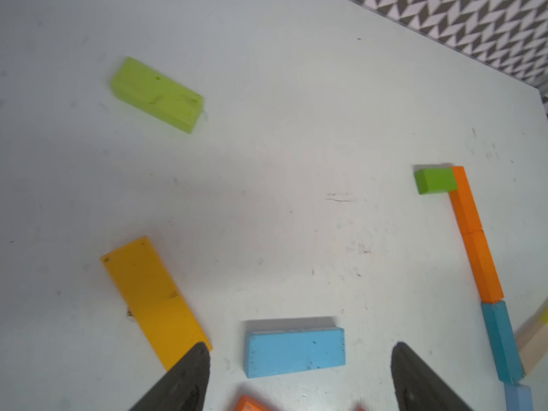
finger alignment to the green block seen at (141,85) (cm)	left 12.0, up 9.2
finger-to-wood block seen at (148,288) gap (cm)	12.0
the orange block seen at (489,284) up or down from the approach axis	down
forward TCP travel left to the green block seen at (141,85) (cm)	15.1
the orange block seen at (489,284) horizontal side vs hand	right
